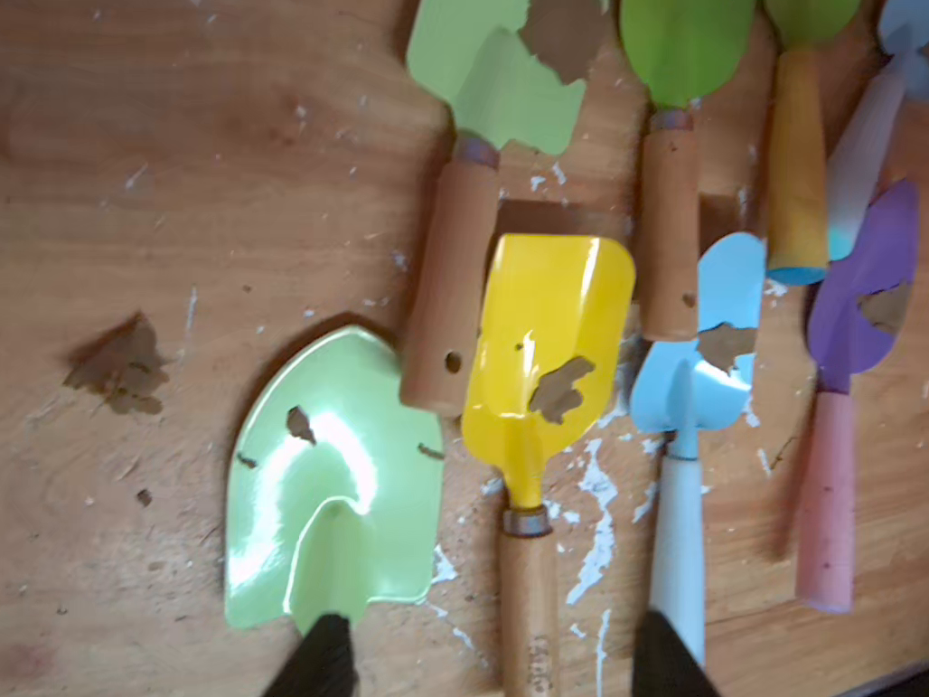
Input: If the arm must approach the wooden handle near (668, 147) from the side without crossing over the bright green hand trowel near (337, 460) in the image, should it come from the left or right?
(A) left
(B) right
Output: B
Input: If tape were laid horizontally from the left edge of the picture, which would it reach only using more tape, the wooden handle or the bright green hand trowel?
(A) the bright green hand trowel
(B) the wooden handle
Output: B
